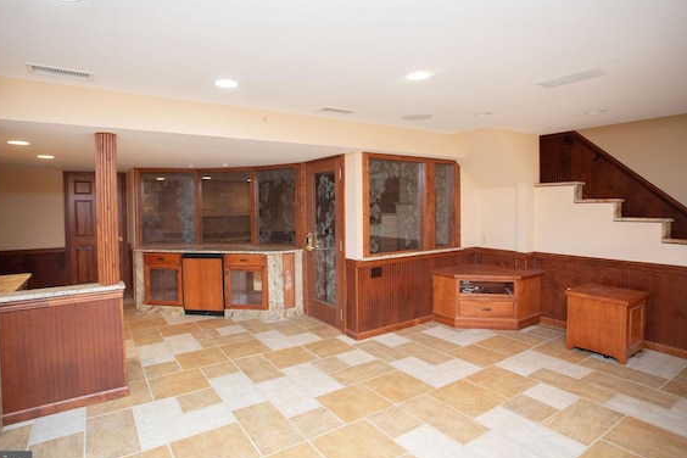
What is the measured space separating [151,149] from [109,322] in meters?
1.84

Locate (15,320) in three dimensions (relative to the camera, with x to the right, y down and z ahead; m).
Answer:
(-2.43, 0.68, 2.90)

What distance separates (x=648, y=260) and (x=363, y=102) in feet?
11.6

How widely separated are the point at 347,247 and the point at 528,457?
2.76m

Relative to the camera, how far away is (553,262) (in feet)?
16.8

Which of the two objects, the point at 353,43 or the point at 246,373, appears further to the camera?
the point at 246,373

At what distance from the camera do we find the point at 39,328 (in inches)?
118

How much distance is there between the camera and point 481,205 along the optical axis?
5.71 metres

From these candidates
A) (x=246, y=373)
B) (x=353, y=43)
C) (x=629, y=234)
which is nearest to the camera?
(x=353, y=43)

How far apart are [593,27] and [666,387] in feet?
10.2

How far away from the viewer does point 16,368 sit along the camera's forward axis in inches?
115

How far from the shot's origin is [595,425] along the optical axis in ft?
9.31

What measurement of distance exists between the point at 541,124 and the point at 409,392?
3257 mm

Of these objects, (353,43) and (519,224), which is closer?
(353,43)

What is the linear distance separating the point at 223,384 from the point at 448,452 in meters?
1.97

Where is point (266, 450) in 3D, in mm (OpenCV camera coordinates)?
(-501, 1422, 2575)

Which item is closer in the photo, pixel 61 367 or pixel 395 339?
pixel 61 367

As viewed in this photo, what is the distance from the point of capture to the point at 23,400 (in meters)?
2.95

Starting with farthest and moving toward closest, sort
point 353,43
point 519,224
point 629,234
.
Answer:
point 519,224, point 629,234, point 353,43

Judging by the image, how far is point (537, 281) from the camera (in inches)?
202

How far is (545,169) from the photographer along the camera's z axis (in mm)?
5357

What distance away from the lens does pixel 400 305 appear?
4953 mm

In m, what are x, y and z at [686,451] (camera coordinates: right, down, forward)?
(2.16, 1.40, 2.57)
